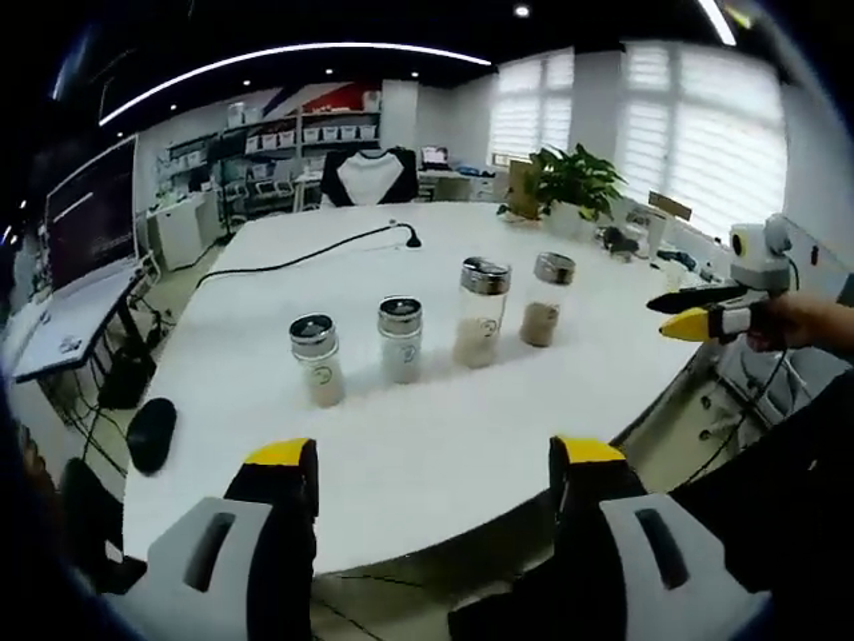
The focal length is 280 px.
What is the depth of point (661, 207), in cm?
124.0
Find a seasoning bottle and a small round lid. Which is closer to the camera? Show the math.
Seasoning bottle: pixel (485, 281), depth ≈ 28.1 cm
Small round lid: pixel (553, 267), depth ≈ 32.7 cm
Depths: 28.1 < 32.7
Answer: seasoning bottle
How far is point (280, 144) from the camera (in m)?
3.564
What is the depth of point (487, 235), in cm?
84.5
